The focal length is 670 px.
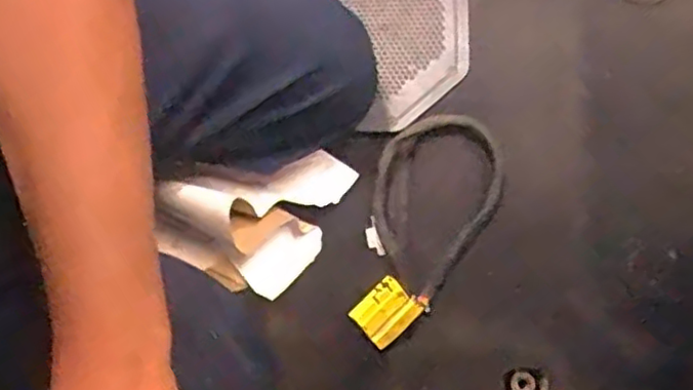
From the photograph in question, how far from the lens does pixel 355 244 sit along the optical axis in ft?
2.057

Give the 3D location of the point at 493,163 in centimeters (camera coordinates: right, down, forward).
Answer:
(13.6, -2.9, 62.2)

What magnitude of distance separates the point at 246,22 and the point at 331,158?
17.1 cm

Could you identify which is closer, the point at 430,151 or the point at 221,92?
the point at 221,92

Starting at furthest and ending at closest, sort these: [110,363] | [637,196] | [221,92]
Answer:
[637,196] > [221,92] > [110,363]

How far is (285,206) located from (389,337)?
0.469 feet

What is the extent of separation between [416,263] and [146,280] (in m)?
0.337

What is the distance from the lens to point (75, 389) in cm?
30.3

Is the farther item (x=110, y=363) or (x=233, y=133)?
(x=233, y=133)

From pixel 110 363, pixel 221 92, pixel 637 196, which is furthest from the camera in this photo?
pixel 637 196

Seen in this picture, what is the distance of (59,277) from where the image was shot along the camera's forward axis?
319 mm

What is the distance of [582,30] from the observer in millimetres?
669

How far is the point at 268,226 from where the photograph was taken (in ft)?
1.887

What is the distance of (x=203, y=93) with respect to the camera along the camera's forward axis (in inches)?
20.75

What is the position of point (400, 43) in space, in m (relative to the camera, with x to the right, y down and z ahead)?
(0.054, -0.150, 0.668)

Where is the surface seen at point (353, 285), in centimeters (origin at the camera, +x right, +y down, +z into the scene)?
(0.6, 8.3, 61.3)

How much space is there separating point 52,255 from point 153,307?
0.054 m

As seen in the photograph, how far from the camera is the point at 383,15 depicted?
26.73 inches

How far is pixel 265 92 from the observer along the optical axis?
21.39 inches

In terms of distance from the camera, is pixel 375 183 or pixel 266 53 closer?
pixel 266 53

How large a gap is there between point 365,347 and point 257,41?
0.905ft

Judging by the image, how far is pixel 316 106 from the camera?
0.556m

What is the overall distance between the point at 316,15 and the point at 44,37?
0.263 m
